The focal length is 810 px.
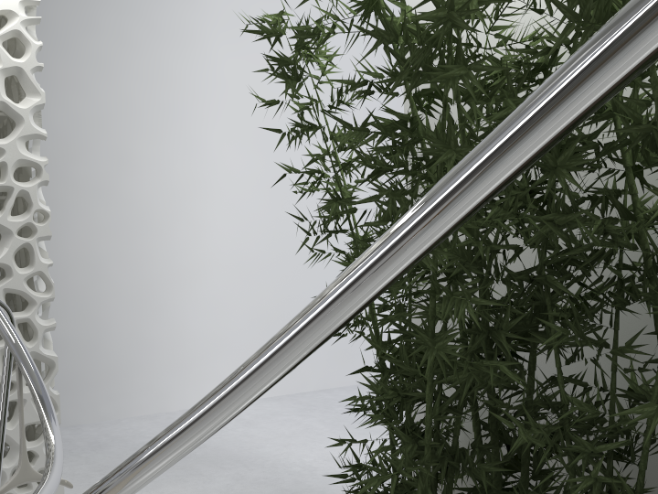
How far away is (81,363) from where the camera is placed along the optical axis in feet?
23.2

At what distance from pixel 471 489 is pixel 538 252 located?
2.97ft

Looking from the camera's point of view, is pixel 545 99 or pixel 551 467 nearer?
pixel 545 99

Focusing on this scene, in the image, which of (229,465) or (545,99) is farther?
(229,465)

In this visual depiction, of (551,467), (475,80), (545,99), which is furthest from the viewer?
(551,467)

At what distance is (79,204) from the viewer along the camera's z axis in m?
7.07

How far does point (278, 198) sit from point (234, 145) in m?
0.67

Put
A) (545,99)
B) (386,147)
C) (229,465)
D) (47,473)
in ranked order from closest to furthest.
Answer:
(545,99), (47,473), (386,147), (229,465)

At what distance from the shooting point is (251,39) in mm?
7903

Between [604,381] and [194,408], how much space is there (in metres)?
1.72

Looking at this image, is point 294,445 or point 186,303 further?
point 186,303

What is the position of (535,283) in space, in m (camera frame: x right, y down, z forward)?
(0.69, 0.12, 2.67)

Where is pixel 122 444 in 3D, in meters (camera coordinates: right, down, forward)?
(-1.61, 1.53, 6.31)

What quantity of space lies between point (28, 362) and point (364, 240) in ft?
5.05

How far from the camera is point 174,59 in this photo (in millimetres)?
7508

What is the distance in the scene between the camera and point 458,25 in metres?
2.23

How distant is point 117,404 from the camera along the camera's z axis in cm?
722

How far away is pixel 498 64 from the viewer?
114 inches

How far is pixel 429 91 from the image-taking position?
3.33 metres

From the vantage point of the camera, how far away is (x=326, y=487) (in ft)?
16.5

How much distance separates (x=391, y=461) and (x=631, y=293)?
3.08 feet

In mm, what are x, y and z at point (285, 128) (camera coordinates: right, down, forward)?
(-425, -1164, 8086)

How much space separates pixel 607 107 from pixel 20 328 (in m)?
3.82
